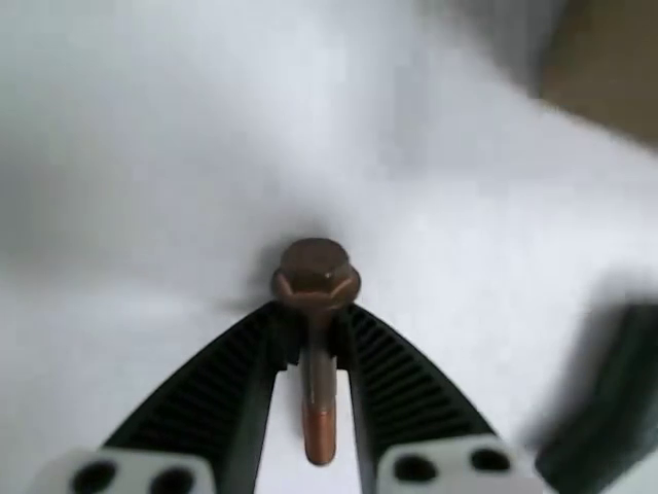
[INFO] spatial distance the copper bolt seen at (x=316, y=281) to the spot at pixel (x=321, y=41): 5.1 cm
[INFO] range to the copper bolt seen at (x=316, y=281): 10.7 cm
[INFO] the spot at pixel (x=136, y=128) depth estimate: 10.3 cm
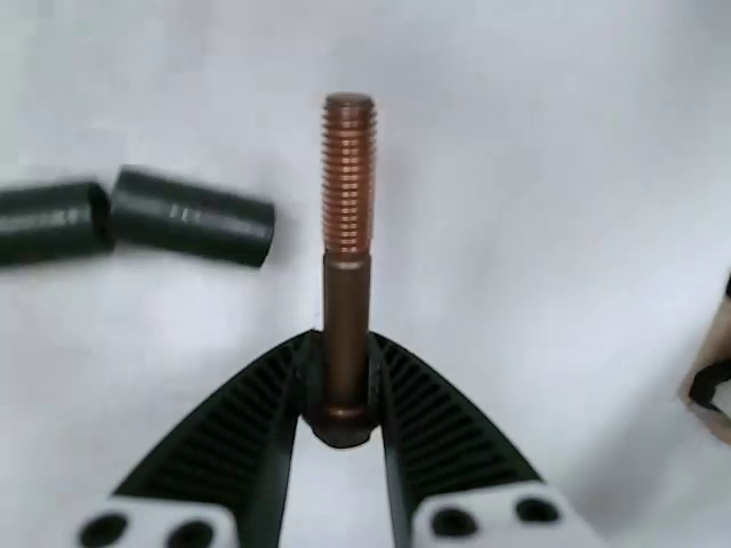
[INFO] spatial distance the copper bolt seen at (x=346, y=228) to the spot at pixel (x=267, y=469): 4.8 cm
[INFO] range to the spot at pixel (x=185, y=40): 11.5 cm
[INFO] the copper bolt seen at (x=346, y=228) depth estimate: 10.5 cm
